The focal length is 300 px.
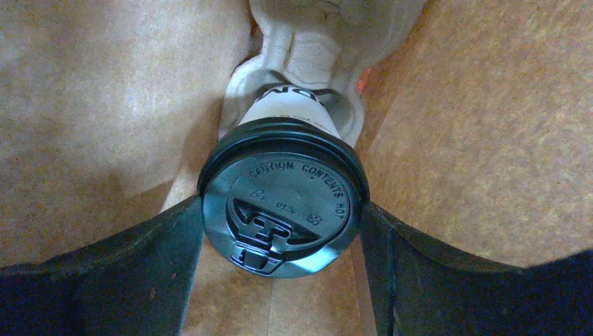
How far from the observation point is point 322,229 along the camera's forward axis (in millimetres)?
138

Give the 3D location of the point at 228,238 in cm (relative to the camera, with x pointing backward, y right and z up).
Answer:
(-14.2, -3.1, -3.4)

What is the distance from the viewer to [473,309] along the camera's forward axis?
0.055 meters

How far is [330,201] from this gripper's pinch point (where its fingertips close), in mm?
29

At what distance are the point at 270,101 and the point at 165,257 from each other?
0.095 meters

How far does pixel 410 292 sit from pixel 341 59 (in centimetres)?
15.5

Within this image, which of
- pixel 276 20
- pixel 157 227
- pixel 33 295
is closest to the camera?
pixel 33 295

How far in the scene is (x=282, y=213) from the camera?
13.6cm

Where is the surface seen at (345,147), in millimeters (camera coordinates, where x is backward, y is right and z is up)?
(-129, 22, 8)

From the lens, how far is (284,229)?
0.453 feet

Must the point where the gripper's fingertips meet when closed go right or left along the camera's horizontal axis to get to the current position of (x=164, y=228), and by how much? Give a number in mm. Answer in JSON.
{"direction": "left", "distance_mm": 38}

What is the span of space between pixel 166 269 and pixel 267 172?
0.053m

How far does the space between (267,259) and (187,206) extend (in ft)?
0.150

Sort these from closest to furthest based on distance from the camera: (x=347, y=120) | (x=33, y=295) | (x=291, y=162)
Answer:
(x=33, y=295)
(x=291, y=162)
(x=347, y=120)

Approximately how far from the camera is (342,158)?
0.129 metres

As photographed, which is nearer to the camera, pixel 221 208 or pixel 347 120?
pixel 221 208

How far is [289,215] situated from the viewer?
0.448 ft

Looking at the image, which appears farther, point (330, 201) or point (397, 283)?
point (330, 201)

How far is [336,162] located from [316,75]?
0.094m

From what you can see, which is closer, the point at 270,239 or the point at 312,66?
the point at 270,239

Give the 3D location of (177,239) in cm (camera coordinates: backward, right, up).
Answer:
(-11.1, -4.3, -2.7)

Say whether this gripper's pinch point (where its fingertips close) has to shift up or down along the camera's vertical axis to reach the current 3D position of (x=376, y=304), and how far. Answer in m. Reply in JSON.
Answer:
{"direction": "down", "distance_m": 0.034}

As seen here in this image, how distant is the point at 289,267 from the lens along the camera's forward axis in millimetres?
144

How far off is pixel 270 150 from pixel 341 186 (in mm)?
34

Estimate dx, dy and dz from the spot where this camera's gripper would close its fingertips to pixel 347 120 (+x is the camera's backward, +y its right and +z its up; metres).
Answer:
(-0.067, 0.045, 0.051)

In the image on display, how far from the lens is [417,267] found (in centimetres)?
7.5

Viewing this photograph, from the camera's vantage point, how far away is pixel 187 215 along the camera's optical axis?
12.1 cm
